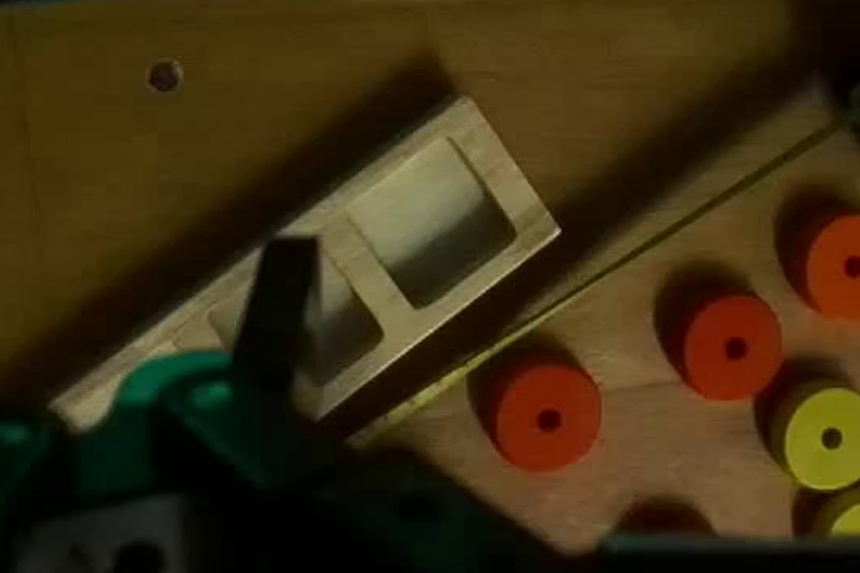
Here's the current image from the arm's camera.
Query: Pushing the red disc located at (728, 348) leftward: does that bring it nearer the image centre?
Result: Yes.
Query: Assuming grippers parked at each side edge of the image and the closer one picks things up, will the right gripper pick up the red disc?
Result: Yes.
